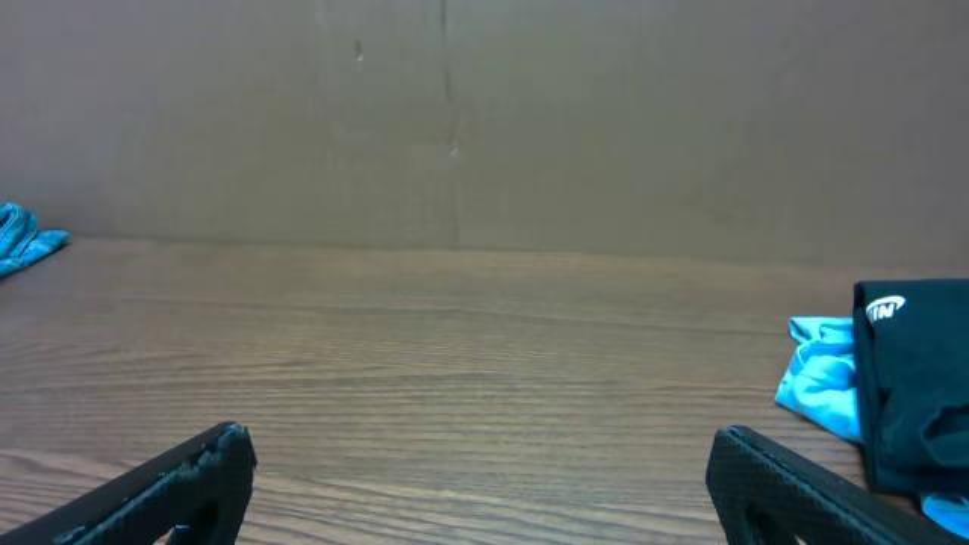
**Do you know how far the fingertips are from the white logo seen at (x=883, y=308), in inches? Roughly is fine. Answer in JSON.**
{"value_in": 15}

